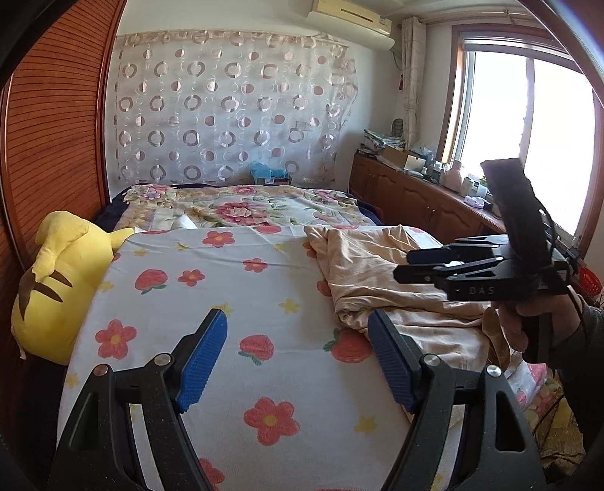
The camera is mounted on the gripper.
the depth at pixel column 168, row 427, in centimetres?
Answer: Close to 3.9 cm.
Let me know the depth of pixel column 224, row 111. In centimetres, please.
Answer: Close to 156.9 cm.
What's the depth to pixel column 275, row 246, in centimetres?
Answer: 36.5 cm.
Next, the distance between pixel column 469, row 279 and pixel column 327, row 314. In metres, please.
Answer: It comes to 0.157 m.
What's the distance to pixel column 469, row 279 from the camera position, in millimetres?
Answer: It's roughly 150 mm from the lens.
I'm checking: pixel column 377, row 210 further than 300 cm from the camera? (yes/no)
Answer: No
